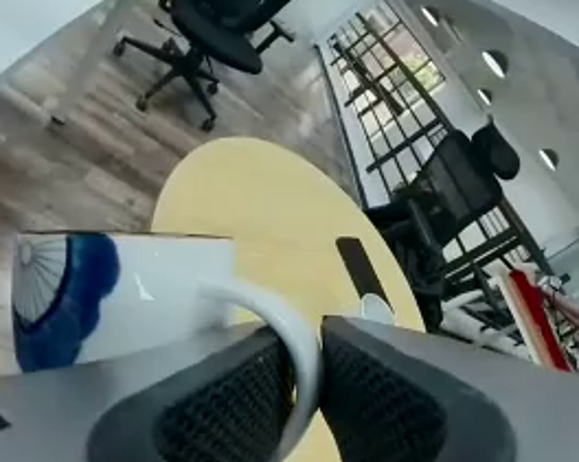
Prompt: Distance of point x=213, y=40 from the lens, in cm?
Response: 134.6 cm.

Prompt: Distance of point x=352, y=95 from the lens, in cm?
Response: 412.8 cm.

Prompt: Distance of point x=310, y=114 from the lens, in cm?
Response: 315.5 cm.

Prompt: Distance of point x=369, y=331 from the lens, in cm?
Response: 10.0 cm.

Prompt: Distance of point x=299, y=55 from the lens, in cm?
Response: 403.2 cm.

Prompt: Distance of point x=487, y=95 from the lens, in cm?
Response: 428.7 cm.

